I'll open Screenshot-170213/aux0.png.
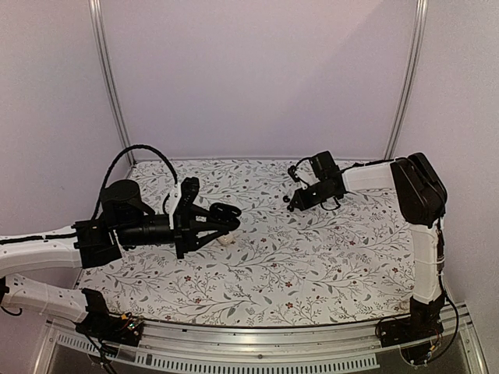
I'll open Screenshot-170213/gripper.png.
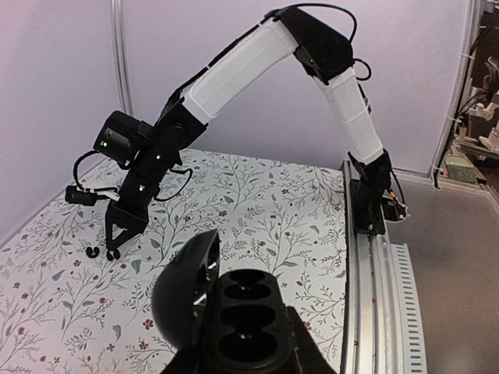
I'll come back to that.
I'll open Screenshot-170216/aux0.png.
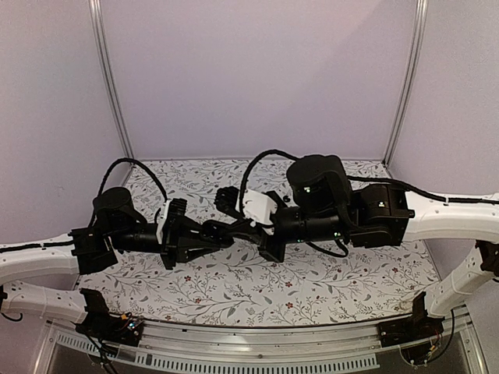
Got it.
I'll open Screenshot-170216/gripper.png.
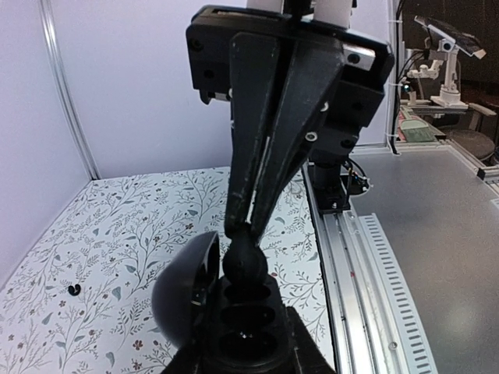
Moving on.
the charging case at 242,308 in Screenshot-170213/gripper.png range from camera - 83 mm
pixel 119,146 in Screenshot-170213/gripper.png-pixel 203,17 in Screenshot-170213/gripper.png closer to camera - Pixel 119,146 in Screenshot-170213/gripper.png
